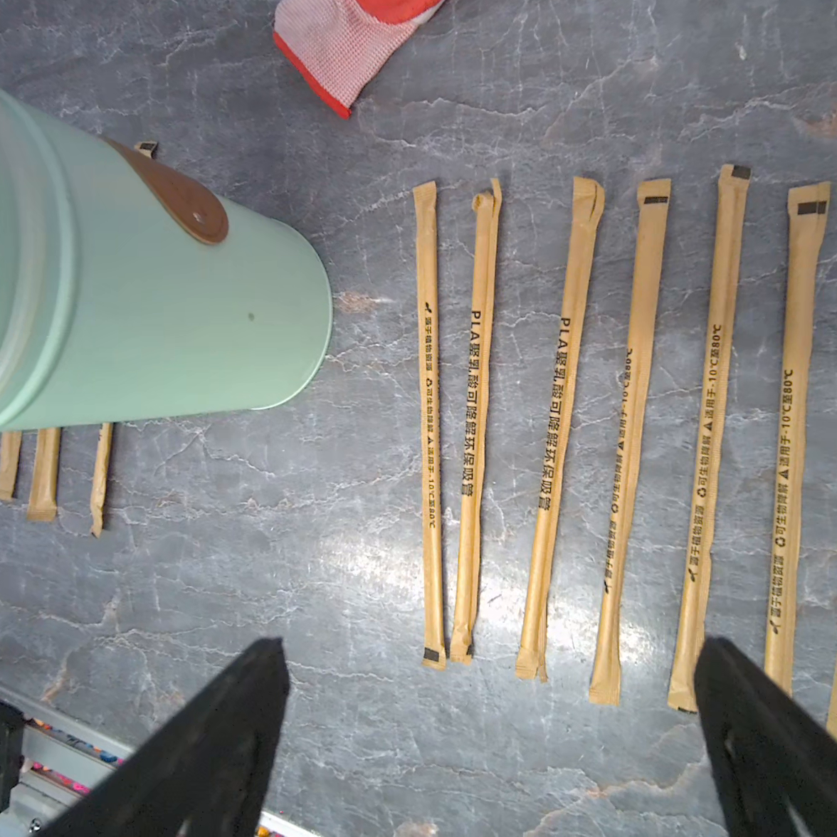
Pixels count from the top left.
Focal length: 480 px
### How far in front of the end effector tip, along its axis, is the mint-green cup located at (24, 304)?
Something like 0.063 m.

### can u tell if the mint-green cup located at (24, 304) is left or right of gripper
Looks like left.

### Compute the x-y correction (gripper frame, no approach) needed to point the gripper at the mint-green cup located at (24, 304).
Shift 0.126 m to the left and 0.051 m up.

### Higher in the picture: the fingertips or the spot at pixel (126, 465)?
The spot at pixel (126, 465) is higher in the picture.

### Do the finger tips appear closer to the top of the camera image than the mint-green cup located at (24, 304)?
No.

